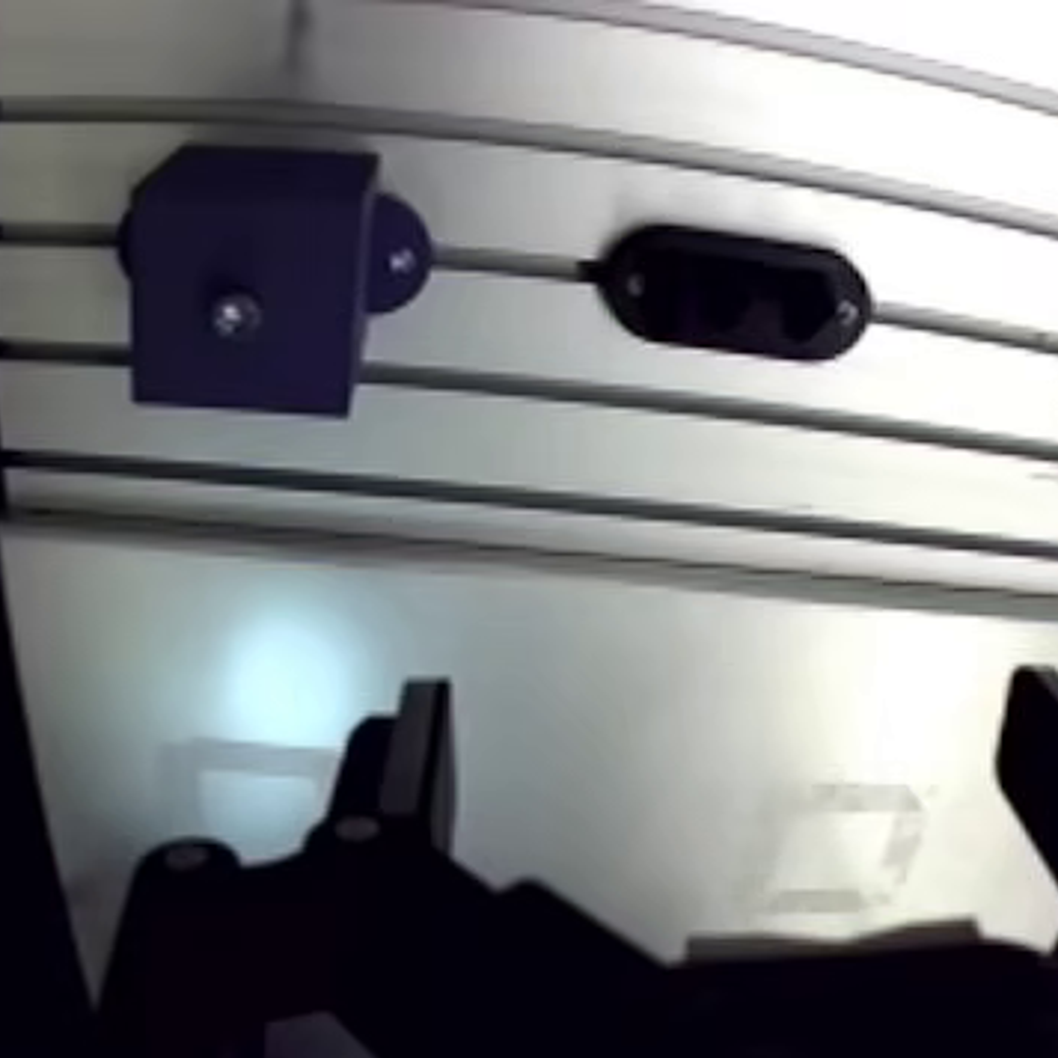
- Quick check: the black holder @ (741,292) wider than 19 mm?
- yes
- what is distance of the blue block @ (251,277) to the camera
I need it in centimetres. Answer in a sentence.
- The camera sees the blue block @ (251,277) at a depth of 34.6 cm.
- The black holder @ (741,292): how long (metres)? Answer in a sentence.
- The real-world length of the black holder @ (741,292) comes to approximately 0.110 m.
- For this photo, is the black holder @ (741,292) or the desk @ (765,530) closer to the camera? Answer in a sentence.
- Between the black holder @ (741,292) and the desk @ (765,530), the one closer to the camera is the black holder.
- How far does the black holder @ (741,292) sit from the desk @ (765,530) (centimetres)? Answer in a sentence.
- The 3D distance between the desk @ (765,530) and the black holder @ (741,292) comes to 11.6 cm.
